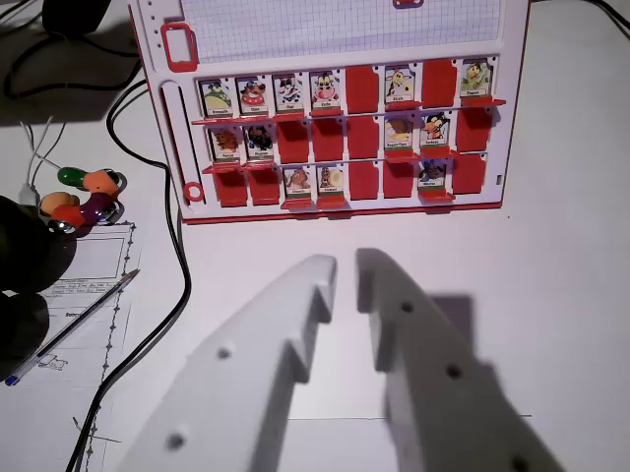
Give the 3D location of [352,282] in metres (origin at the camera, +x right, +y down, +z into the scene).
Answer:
(0.034, 0.055, 0.313)

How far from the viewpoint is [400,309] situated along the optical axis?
0.097 m

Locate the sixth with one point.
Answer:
(399, 132)

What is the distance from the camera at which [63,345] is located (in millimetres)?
306

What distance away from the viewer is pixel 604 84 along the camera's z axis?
0.377 m

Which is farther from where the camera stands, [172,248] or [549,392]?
[172,248]

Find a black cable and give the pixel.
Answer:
[186,280]

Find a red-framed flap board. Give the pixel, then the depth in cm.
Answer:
(508, 118), 29.0 cm

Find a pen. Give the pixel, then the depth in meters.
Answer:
[74,324], 0.313 meters

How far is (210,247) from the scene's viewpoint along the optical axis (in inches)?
13.13

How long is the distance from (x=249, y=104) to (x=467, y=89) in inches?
7.18

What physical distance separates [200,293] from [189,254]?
0.137 ft

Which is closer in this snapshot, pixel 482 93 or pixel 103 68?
pixel 482 93

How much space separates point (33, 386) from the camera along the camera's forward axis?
0.293 meters

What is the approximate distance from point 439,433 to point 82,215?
38.0 centimetres

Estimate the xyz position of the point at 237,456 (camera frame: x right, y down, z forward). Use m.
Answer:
(-0.014, 0.041, 0.061)

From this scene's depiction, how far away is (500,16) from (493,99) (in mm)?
61

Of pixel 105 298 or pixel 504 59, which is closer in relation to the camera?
pixel 504 59

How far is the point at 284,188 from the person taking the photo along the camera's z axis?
326 millimetres

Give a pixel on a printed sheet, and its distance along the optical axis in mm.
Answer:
[94, 295], 323 mm

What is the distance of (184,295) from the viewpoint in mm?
315

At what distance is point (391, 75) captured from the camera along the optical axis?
281 millimetres
